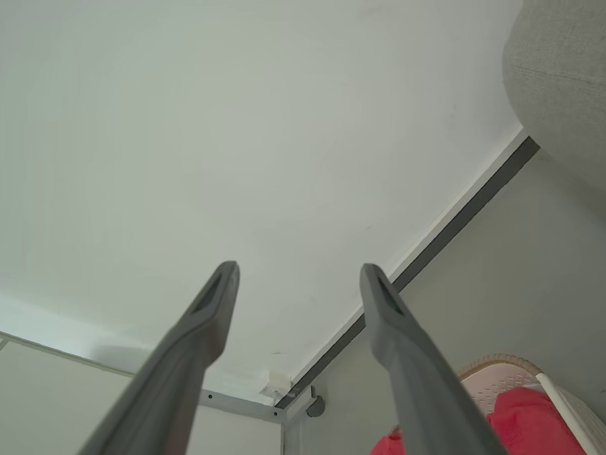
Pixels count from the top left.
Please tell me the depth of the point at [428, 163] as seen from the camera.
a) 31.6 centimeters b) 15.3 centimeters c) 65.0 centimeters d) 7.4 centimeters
c
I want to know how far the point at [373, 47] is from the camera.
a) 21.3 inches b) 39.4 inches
a
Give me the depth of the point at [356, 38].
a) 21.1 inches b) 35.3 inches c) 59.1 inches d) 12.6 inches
a
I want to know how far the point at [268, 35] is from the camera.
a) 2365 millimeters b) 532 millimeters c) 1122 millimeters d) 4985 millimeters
b
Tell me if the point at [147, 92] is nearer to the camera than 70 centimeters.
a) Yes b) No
a
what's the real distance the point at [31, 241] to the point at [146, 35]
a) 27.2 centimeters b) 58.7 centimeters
b
